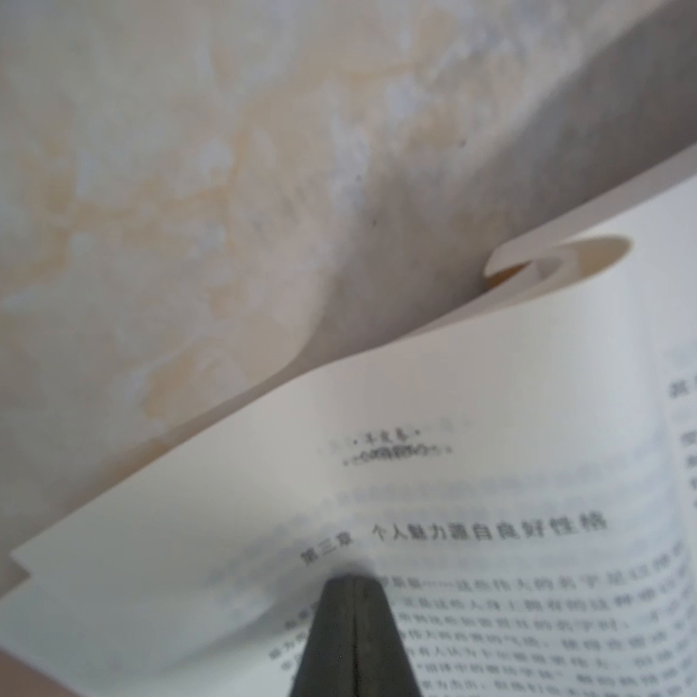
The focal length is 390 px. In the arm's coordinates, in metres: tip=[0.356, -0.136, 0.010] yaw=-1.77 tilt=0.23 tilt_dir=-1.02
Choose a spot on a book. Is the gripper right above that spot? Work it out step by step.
Book: at (596, 468)
Going straight down, the gripper lands at: (332, 574)
Error right in the image ≈ 0.041 m
Error up in the image ≈ 0.040 m
Image right, in the arm's axes = (cos(yaw), sin(yaw)) = (cos(-1.77), sin(-1.77)) = (-0.198, -0.980)
Image up, in the arm's axes = (-sin(yaw), cos(yaw)) = (0.980, -0.198)
Move = error right * image right + error up * image up = 0.041 * (-0.198, -0.980) + 0.040 * (0.980, -0.198) = (0.031, -0.048) m
New position = tip + move = (0.356, -0.136) + (0.031, -0.048) = (0.387, -0.184) m
Distance to move = sqrt(0.031^2 + (-0.048)^2) = 0.057 m
Lined up (within 0.02 m)? 0.057 >= 0.02, so no
